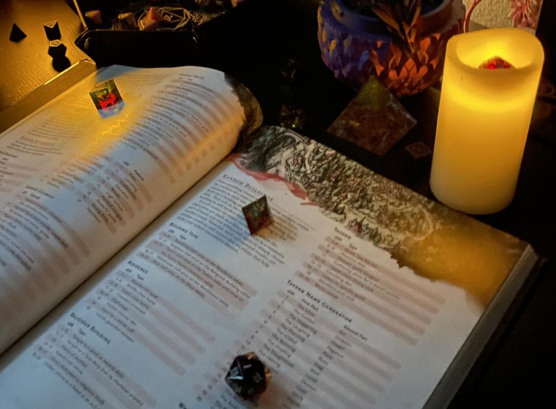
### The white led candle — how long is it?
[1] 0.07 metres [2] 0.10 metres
2

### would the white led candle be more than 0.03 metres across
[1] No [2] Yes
2

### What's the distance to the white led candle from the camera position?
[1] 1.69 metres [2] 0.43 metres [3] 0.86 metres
2

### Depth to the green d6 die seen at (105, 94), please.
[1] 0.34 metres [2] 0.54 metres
2

